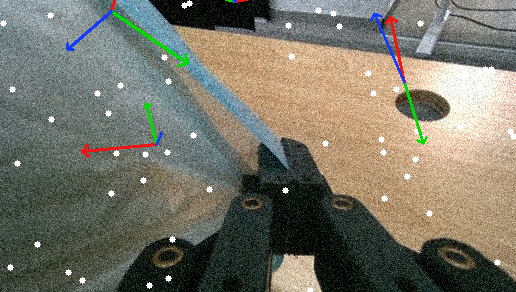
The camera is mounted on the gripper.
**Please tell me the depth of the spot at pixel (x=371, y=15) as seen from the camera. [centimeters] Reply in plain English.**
The depth is 154.4 cm.

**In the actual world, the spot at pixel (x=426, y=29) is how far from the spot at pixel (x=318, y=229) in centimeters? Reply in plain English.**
~180.5 cm

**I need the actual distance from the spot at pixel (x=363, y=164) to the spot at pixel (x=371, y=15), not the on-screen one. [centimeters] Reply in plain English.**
Roughly 163.3 cm in a straight line.

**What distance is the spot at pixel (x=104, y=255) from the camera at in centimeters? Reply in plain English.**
About 17.5 cm from the camera.

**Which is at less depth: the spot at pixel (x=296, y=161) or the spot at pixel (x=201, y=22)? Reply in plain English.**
The closer one is the spot at pixel (x=296, y=161).

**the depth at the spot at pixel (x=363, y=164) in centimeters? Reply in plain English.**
Approximately 23.3 cm.

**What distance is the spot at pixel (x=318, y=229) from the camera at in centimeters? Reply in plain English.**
I'd say 7.8 cm.

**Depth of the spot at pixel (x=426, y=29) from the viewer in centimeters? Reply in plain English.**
I'd estimate 147.1 cm.

